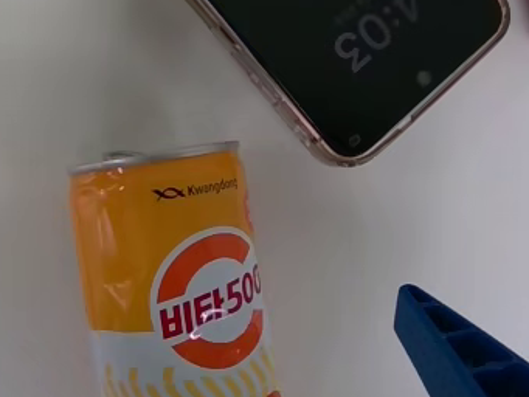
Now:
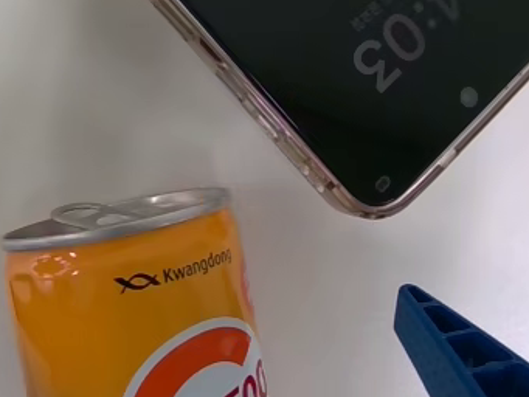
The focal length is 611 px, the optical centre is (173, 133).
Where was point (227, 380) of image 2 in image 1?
[230, 272]
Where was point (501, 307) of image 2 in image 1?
[458, 259]
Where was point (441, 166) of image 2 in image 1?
[400, 130]
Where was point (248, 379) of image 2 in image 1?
[247, 274]
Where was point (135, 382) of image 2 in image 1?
[165, 265]
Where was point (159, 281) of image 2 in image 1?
[184, 194]
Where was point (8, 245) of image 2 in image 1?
[72, 170]
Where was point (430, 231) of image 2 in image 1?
[401, 194]
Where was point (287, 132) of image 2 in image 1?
[283, 99]
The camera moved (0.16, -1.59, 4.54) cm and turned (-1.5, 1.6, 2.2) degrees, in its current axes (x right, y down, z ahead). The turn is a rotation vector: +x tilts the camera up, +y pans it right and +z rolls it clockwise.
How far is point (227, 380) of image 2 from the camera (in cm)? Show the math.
Same point in image 1: (230, 272)
Lens distortion: small
With the camera's turn undone = (230, 272) rotated by (1.5, -1.6, -2.2) degrees = (218, 253)
Disparity in y = 253 - 380 = -127 px
Pixels from centre = 253 - 133 = 120 px
Depth = (focal length · move down - pixels from centre · move ahead) / disparity = (611 · (-1.59) - 120 · 4.54) / (-127) = (-971.49 - 544.8) / (-127) = -1516.29 / (-127) = 11.9 cm
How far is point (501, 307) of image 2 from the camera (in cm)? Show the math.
Same point in image 1: (458, 259)
Lens distortion: small
With the camera's turn undone = (458, 259) rotated by (1.5, -1.6, -2.2) degrees = (440, 230)
Disparity in y = 230 - 307 = -77 px
Pixels from centre = 230 - 133 = 97 px
Depth = (focal length · move down - pixels from centre · move ahead) / disparity = (611 · (-1.59) - 97 · 4.54) / (-77) = (-971.49 - 440.38) / (-77) = -1411.87 / (-77) = 18.3 cm
